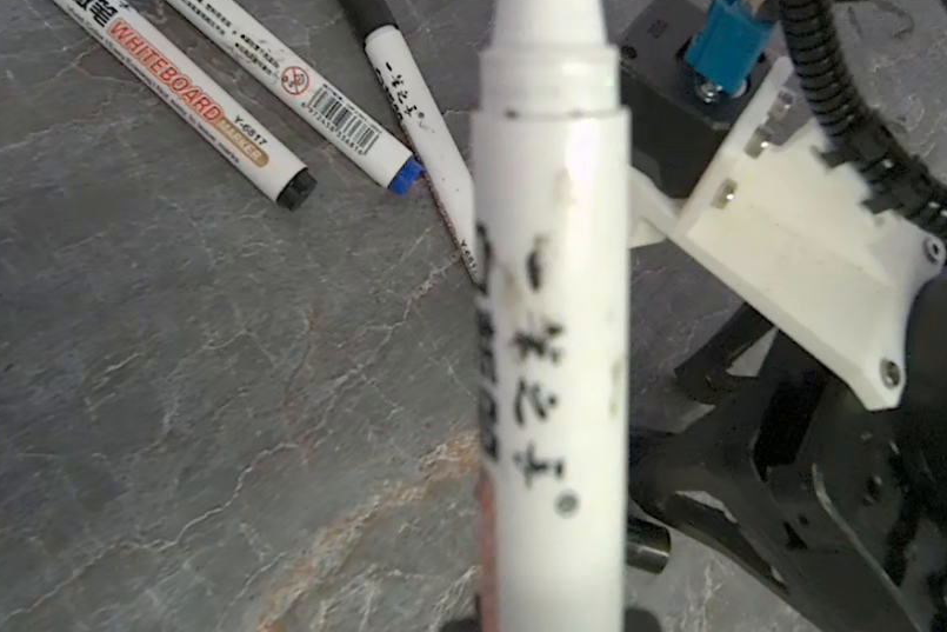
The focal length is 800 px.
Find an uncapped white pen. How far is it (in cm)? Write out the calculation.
Location: (554, 278)
Endpoints: (485, 352), (628, 352)
Size in pixels = 628 - 485 = 143 px
Physical size ≈ 1.2 cm
Distance = focal length · physical size / size in pixels = 800 · 1.2 / 143 = 6.7 cm
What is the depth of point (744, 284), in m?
0.176
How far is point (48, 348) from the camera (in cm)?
21.1
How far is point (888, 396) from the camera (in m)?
0.170
